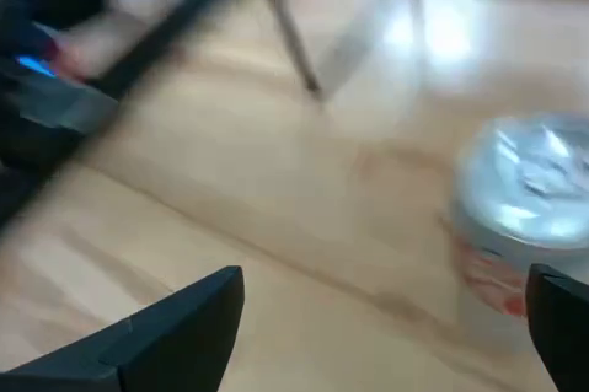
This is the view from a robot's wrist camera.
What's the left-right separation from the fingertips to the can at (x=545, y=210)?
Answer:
Roughly 5.0 cm to the right for the can at (x=545, y=210).
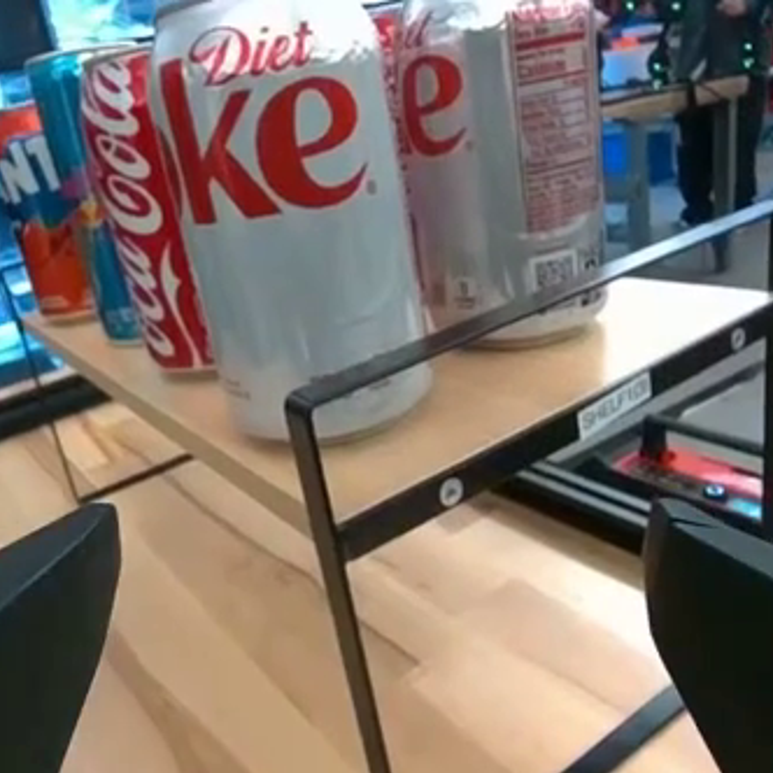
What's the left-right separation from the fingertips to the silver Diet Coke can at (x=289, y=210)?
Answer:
Roughly 1.9 cm to the left for the silver Diet Coke can at (x=289, y=210).
